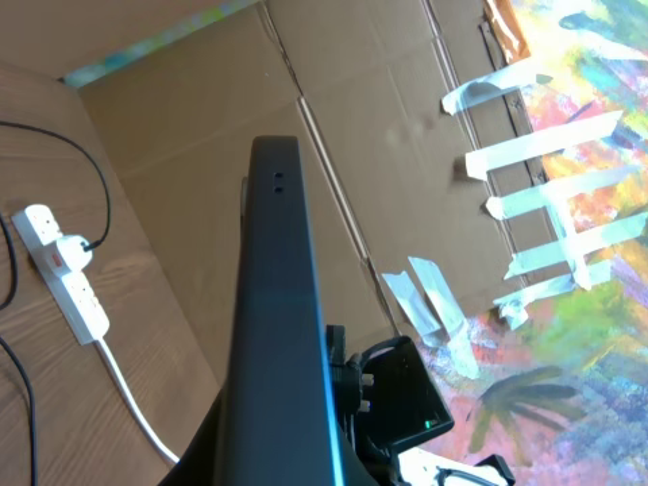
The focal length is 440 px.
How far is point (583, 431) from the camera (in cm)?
105.1
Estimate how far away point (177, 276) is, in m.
1.030
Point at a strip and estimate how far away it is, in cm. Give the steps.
Location: (546, 141)
Edges: (466, 169), (618, 122)
Size in pixels = √((618 − 466)² + (169 − 122)²) = 159 px
Physical size ≈ 33.2 cm
Depth = focal length × physical size ÷ size in pixels = 440 × 33.2 ÷ 159 = 91.9 cm
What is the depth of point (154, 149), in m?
0.984
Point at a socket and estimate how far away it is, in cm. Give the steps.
Location: (37, 224)
Edges: (27, 208), (98, 339)
Size in pixels = √((98 − 27)² + (339 − 208)²) = 149 px
Physical size ≈ 20.4 cm
Depth = focal length × physical size ÷ size in pixels = 440 × 20.4 ÷ 149 = 60.2 cm
